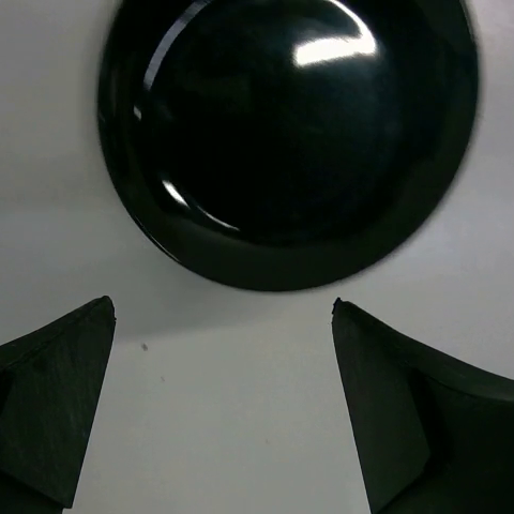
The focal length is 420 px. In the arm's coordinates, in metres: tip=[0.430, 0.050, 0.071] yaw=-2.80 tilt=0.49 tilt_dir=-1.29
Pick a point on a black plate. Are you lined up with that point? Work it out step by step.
Black plate: at (284, 138)
Going straight down, the gripper lands at: (223, 261)
Offset right in the picture ≈ 0.026 m
Offset up in the picture ≈ 0.053 m
Picture right, in the arm's axes = (cos(yaw), sin(yaw)) = (cos(-2.80), sin(-2.80)) = (-0.942, -0.335)
Picture up, in the arm's axes = (-sin(yaw), cos(yaw)) = (0.335, -0.942)
Move = offset right × picture right + offset up × picture up = 0.026 × (-0.942, -0.335) + 0.053 × (0.335, -0.942) = (-0.007, -0.059) m
Goal = tip + move = (0.430, 0.050) + (-0.007, -0.059) = (0.423, -0.009) m
Distance to move = √((-0.007)² + (-0.059)²) = 0.059 m
Lined up (within 0.02 m)? 0.059 ≥ 0.02, so no
